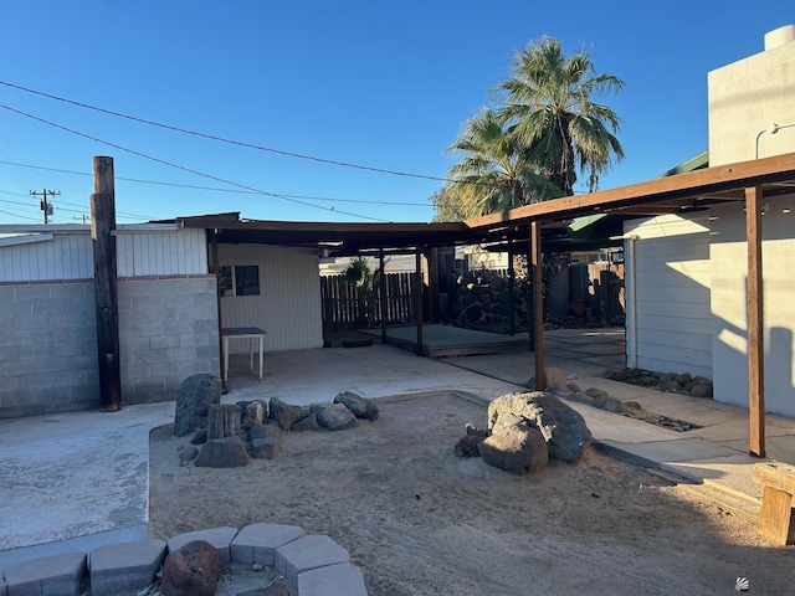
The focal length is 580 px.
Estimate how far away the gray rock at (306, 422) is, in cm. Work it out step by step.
Endpoints: (291, 429), (318, 421)
True size ≈ 30.7 cm
Size in the image = √((318 − 291)² + (429 − 421)²) = 28 px
Depth = focal length × true size ÷ size in the image = 580 × 30.7 ÷ 28 = 635.9 cm
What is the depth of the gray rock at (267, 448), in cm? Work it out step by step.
Endpoints: (251, 447), (281, 447)
True size ≈ 28.1 cm
Size in the image = 281 − 251 = 30 px
Depth = focal length × true size ÷ size in the image = 580 × 28.1 ÷ 30 = 543.3 cm
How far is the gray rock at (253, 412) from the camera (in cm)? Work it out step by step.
Endpoints: (253, 400), (252, 427)
True size ≈ 28.5 cm
Size in the image = √((253 − 252)² + (427 − 400)²) = 27 px
Depth = focal length × true size ÷ size in the image = 580 × 28.5 ÷ 27 = 612.2 cm
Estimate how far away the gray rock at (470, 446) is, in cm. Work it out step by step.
Endpoints: (454, 455), (484, 438)
True size ≈ 30.7 cm
Size in the image = √((484 − 454)² + (455 − 438)²) = 34 px
Depth = focal length × true size ÷ size in the image = 580 × 30.7 ÷ 34 = 523.7 cm
